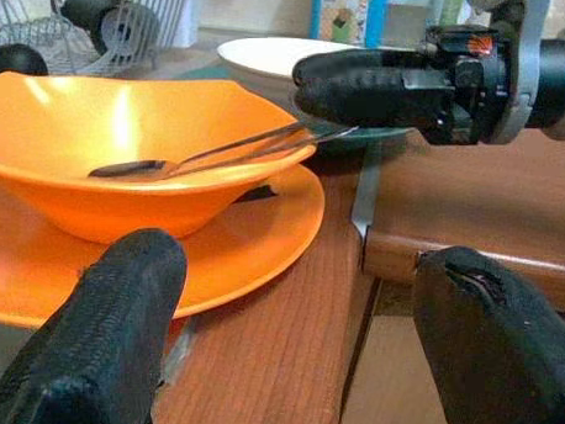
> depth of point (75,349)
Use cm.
6.1
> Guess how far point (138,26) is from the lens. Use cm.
58.3
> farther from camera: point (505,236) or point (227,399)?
point (505,236)
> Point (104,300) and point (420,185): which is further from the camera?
point (420,185)
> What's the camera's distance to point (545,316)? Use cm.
7.3
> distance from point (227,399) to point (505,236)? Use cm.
22.4
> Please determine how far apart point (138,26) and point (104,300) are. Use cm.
58.3
